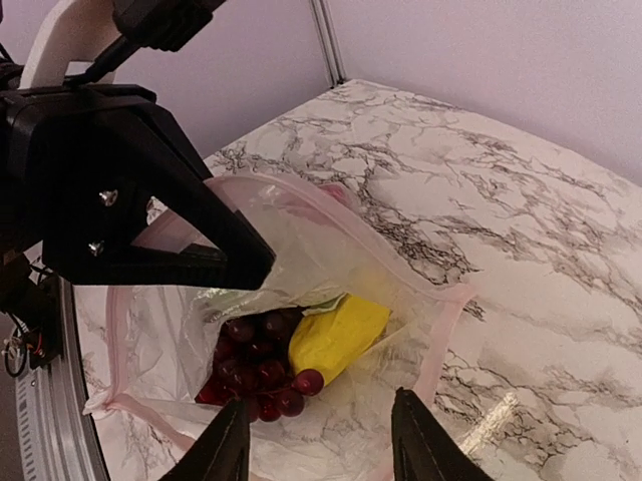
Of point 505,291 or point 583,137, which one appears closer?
point 505,291

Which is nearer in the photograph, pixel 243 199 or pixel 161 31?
pixel 161 31

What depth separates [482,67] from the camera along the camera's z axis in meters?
0.473

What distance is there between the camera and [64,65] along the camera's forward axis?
8.9 cm

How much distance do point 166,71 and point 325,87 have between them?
390 millimetres

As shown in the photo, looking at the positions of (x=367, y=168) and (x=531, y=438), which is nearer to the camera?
(x=531, y=438)

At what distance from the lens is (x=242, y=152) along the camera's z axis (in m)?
0.608

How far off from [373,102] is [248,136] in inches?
9.92

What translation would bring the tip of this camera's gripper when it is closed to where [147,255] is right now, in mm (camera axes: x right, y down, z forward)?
(-63, -45, 27)

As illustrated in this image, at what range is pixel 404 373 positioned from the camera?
0.269m

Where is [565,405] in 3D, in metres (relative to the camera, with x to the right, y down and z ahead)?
(0.203, 0.135, 0.204)

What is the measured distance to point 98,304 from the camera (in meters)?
0.428

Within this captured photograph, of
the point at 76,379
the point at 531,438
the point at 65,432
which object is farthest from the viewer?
the point at 76,379

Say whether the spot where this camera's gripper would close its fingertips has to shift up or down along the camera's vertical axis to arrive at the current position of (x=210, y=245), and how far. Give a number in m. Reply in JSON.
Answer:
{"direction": "up", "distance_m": 0.049}

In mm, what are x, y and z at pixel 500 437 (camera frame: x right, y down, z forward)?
(144, 153, 208)

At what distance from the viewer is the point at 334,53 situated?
0.744 m

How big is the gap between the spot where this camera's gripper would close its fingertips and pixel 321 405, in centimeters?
19.6

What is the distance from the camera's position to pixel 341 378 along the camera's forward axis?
0.281 meters

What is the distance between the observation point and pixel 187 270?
0.390ft

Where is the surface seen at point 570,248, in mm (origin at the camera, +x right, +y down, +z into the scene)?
(276, 11, 300)

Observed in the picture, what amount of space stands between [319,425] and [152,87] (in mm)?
622

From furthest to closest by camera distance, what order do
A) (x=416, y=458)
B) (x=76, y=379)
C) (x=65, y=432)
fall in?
1. (x=76, y=379)
2. (x=65, y=432)
3. (x=416, y=458)

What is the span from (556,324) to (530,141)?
0.304 m

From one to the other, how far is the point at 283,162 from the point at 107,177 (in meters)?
0.462

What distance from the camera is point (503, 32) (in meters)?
0.400

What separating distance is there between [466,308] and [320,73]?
0.671m

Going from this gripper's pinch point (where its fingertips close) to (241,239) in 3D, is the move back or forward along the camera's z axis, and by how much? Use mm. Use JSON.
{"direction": "forward", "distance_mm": 24}
